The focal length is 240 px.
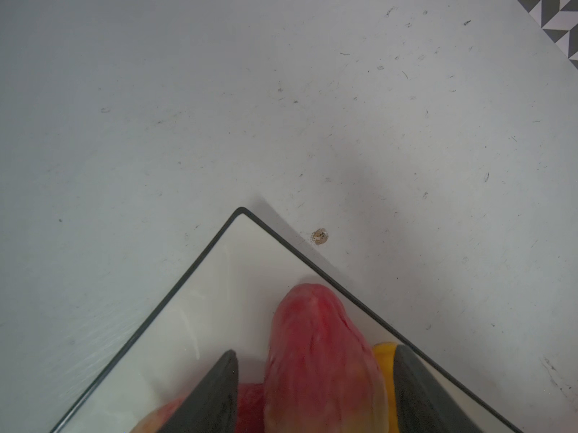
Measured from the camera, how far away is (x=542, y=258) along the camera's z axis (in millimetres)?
201

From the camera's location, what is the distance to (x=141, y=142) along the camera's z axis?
163 mm

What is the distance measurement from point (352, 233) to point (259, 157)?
8.4 cm

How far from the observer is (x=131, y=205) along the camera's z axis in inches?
5.99

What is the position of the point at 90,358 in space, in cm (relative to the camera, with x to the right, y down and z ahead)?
(-10.5, 7.1, 12.9)

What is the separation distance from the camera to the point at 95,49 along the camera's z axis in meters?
0.174

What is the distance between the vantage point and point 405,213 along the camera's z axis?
0.187 metres

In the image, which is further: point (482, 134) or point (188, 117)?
point (482, 134)

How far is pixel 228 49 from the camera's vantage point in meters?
0.195

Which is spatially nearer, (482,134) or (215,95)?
(215,95)

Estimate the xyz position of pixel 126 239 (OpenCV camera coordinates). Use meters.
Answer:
(-0.098, 0.013, 0.147)

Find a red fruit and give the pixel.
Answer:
[311,337]

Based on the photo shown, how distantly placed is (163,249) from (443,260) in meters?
0.197

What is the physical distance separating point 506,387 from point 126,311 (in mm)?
252

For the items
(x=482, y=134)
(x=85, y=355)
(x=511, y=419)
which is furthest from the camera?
(x=482, y=134)

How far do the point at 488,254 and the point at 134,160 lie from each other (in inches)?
10.61

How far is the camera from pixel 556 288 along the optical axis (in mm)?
195

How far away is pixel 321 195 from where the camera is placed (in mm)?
177
